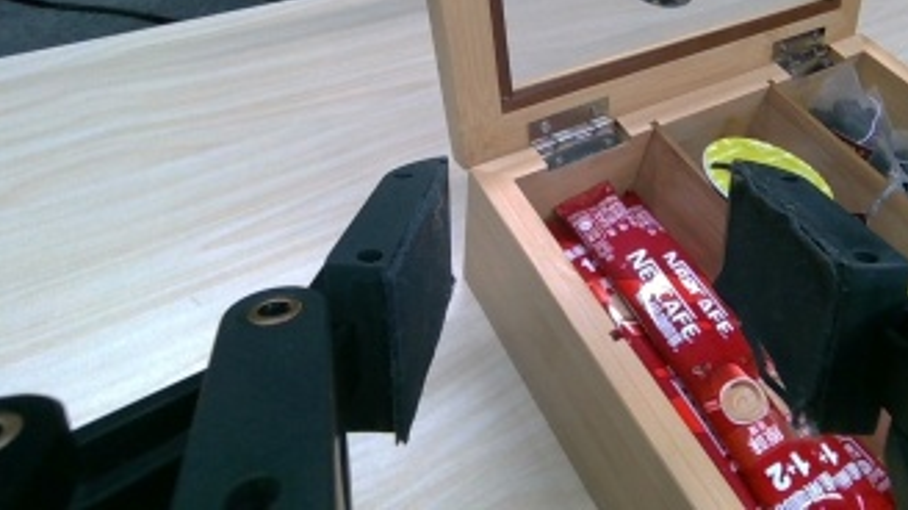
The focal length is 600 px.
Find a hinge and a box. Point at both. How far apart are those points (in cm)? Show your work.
Hinge: at (577, 131), depth ≈ 23.9 cm
Box: at (663, 73), depth ≈ 25.4 cm
Offset across the image ≈ 4.5 cm
Depth offset = 25.4 - 23.9 = 1.5 cm
Distance = √(offset across the image² + depth offset²) = √(4.5² + 1.5²) = 4.7 cm
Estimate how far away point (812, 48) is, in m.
0.297
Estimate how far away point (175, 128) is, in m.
0.313
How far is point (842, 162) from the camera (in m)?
0.252
